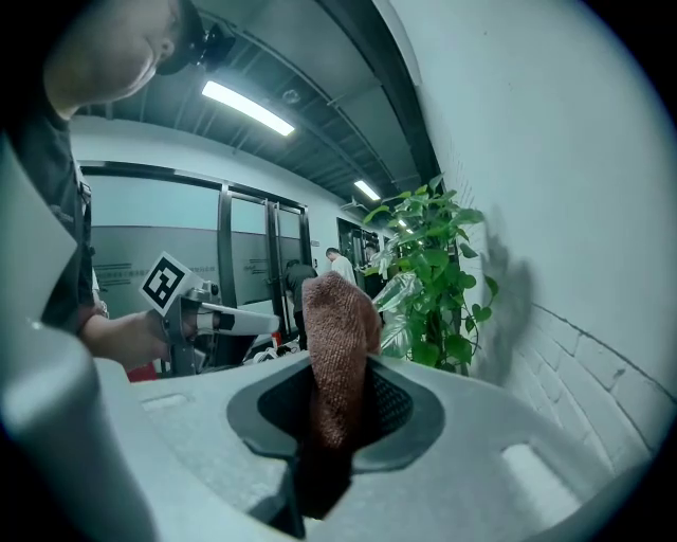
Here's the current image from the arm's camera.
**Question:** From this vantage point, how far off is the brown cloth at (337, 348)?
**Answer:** 0.08 m

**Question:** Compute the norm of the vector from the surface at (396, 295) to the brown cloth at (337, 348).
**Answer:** 0.37 m

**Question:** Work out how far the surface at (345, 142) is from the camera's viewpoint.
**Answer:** 2.38 m

